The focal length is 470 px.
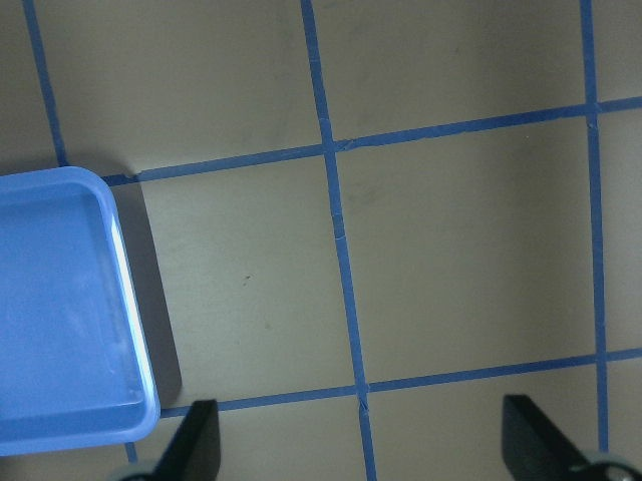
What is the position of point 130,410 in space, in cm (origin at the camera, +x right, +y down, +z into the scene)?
(-19.2, 17.0, 46.5)

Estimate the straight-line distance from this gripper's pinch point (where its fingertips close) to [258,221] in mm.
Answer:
296

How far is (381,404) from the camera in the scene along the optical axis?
0.470m

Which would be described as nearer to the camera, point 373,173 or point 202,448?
point 202,448

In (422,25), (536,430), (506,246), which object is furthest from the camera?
(506,246)

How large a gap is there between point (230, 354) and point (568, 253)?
1.112 ft

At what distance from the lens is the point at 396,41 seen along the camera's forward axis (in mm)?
407

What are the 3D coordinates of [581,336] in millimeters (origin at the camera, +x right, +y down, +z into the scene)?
(252, 93, 454)

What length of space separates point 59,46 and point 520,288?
18.72 inches

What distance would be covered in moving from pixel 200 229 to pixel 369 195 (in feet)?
0.532

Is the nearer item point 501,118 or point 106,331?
point 501,118

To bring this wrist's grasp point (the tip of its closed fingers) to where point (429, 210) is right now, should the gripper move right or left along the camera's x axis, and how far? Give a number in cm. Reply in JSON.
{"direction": "right", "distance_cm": 8.7}

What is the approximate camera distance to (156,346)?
46.1cm

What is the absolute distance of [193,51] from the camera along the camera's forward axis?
1.346 ft

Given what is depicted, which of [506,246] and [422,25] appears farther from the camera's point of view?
[506,246]

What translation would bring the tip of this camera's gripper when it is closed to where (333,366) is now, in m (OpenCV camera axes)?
(-0.001, 0.067, 0.303)

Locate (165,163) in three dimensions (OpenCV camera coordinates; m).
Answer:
(-0.145, -0.071, 0.429)

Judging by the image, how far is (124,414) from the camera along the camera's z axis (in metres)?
0.463

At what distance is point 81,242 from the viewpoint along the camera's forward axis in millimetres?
441

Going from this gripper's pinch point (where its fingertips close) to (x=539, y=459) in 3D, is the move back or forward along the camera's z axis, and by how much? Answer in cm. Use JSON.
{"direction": "back", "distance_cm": 4.0}

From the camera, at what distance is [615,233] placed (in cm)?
43.5

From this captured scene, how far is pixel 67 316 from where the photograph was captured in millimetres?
454

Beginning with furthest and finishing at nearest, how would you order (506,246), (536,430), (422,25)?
1. (506,246)
2. (422,25)
3. (536,430)

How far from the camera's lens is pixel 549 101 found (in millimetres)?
414

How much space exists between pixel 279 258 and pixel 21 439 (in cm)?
30.9

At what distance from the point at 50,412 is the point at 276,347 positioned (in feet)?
0.795

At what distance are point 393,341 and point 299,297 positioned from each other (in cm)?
10.2
